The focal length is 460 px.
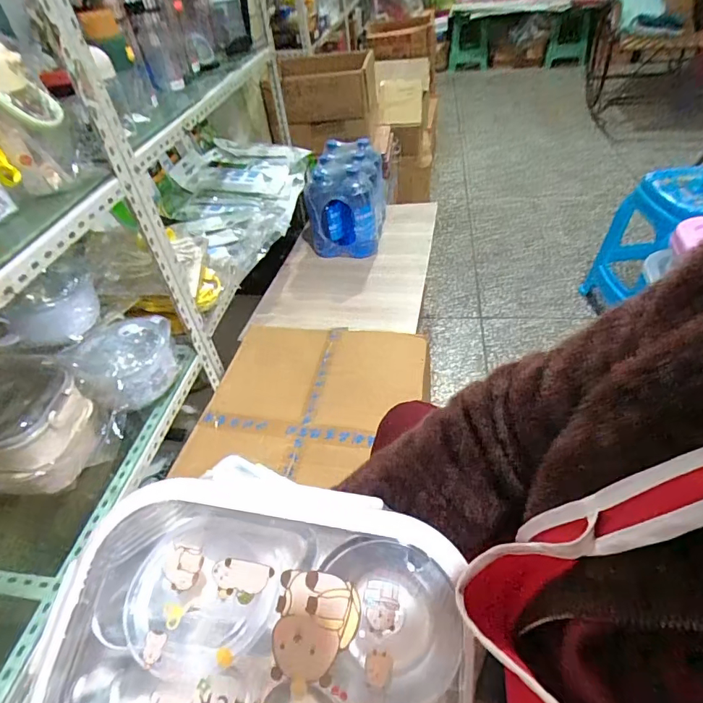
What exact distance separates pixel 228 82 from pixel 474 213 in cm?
141.1

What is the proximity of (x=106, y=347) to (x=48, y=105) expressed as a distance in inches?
14.80

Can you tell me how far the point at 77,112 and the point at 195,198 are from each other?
0.497 metres

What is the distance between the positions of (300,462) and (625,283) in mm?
1556

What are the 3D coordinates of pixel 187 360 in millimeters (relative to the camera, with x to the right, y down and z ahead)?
(-328, 18, 920)

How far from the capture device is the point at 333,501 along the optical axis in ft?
1.018

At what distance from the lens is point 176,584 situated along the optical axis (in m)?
0.282

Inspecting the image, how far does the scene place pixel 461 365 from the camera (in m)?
1.482

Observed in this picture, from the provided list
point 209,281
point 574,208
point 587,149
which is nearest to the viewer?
point 209,281

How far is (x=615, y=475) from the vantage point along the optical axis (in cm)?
20.8

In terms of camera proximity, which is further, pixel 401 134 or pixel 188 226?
pixel 401 134

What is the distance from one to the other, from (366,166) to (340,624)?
4.281 ft

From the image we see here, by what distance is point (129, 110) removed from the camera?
0.833 meters

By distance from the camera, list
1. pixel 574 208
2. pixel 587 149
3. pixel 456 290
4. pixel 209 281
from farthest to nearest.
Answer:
pixel 587 149 → pixel 574 208 → pixel 456 290 → pixel 209 281

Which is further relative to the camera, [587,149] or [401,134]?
[587,149]

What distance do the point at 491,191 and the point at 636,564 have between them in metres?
2.321

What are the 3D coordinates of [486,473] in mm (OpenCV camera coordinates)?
(106, 96, 362)

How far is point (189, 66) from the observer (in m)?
1.079

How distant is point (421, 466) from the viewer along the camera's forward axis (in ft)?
1.237

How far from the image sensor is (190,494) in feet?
1.017

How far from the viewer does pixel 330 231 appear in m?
1.406

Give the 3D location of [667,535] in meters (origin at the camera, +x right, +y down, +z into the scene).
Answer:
(0.124, 0.072, 0.179)

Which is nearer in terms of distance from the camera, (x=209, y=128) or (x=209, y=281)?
(x=209, y=281)
